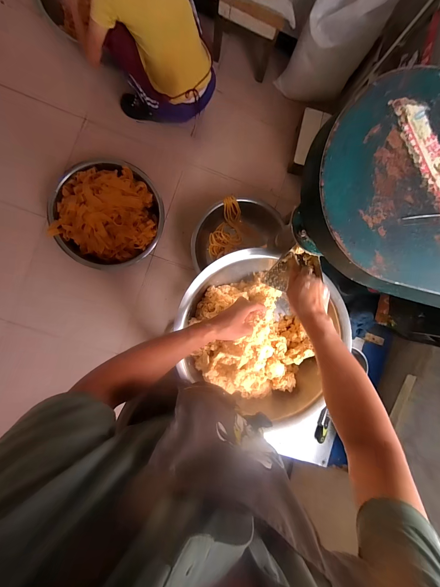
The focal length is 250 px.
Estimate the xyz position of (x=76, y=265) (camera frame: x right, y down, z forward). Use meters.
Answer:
(-0.760, -0.146, 1.317)

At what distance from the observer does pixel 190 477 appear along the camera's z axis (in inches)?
10.73

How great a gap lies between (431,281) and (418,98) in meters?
0.248

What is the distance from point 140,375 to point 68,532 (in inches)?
9.54

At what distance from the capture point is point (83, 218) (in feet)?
3.697

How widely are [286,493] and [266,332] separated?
0.402 m

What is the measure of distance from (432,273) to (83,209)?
1264 mm

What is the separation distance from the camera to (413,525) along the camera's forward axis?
27.3cm

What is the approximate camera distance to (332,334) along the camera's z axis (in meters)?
0.458

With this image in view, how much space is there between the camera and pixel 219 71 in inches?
57.83

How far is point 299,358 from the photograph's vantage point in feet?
2.264

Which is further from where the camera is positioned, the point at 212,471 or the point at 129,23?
the point at 129,23

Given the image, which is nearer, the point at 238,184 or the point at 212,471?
the point at 212,471

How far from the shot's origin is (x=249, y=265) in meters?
0.728

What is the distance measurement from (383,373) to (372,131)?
41.09 inches

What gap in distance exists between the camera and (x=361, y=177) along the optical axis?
337 millimetres

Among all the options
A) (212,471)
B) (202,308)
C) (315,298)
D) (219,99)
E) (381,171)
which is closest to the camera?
(212,471)

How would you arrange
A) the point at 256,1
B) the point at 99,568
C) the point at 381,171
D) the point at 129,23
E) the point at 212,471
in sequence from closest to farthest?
the point at 99,568, the point at 212,471, the point at 381,171, the point at 129,23, the point at 256,1

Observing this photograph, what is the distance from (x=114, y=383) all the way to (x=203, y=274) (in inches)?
12.82

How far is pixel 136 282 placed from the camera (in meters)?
1.377

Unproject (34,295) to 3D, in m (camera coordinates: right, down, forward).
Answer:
(-0.995, 0.011, 1.337)

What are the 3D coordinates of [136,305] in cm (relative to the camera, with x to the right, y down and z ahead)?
(-46.5, 6.5, 139.4)

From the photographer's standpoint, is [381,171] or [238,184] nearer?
[381,171]
